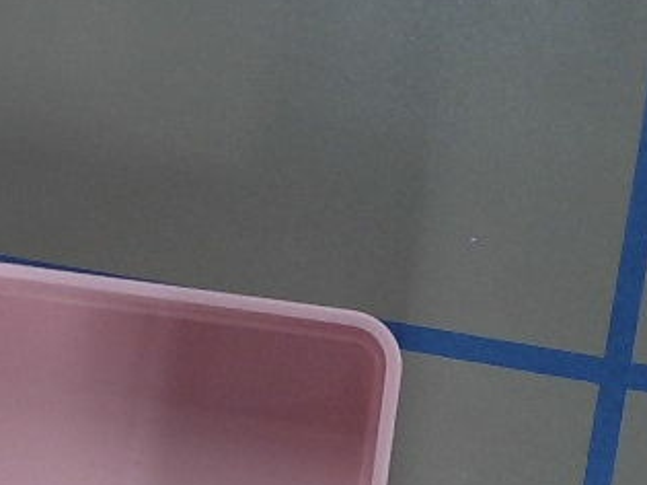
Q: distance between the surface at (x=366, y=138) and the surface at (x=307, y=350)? 8.6 cm.
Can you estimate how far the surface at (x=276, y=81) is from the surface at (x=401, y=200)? 7.0 cm.
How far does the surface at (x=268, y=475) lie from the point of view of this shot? 36.8 cm.
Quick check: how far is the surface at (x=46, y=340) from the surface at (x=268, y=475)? 10.4 cm.
